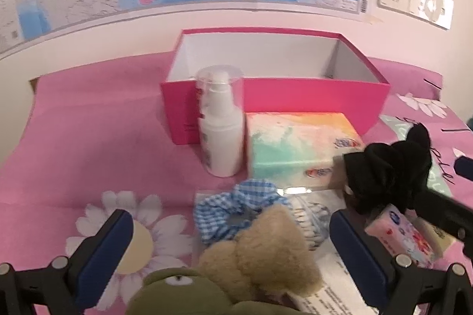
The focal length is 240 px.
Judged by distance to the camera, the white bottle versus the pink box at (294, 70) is closer.
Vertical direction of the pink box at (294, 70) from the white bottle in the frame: up
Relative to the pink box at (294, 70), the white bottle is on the left in the image.
